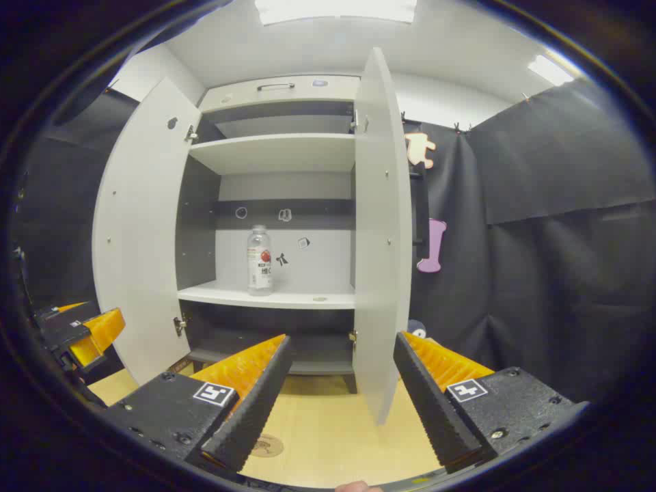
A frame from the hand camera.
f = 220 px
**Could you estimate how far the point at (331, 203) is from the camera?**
74.0 cm

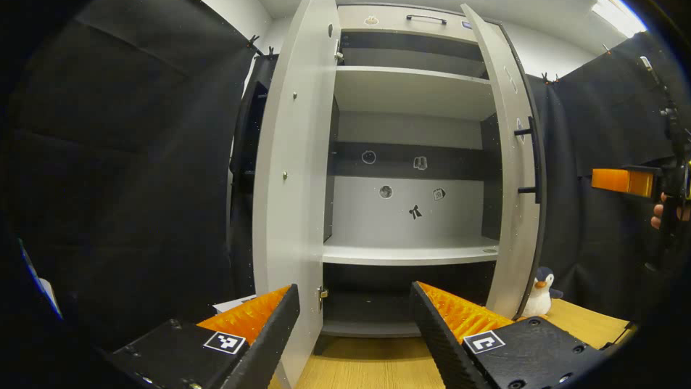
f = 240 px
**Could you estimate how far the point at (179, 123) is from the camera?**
65.1 cm

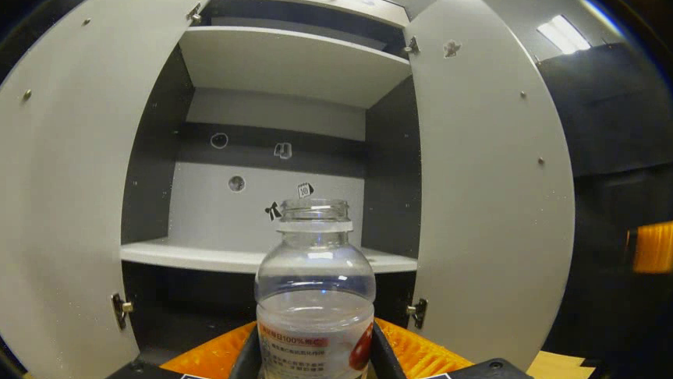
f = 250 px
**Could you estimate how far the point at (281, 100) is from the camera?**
60.1 cm

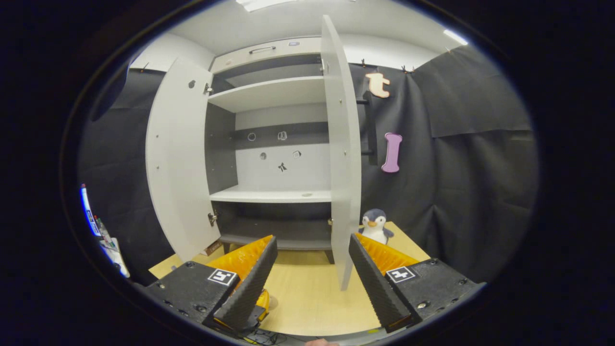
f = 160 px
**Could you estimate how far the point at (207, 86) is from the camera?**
40.3 cm

